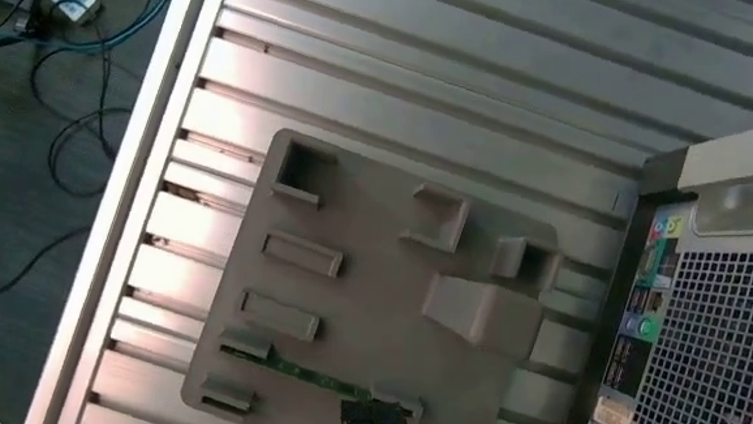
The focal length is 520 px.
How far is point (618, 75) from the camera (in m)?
0.38
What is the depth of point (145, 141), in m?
0.37
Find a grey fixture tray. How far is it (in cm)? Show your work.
Pixel: (379, 283)
Edge pixels: (228, 263), (513, 368)
Apparent span = sqrt((513 - 228)^2 + (368 - 263)^2) = 304 px
Real span: about 21.6 cm
Depth = focal length * real span / apparent span = 520 * 21.6 / 304 = 36.9 cm
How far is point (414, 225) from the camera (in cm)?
36.8
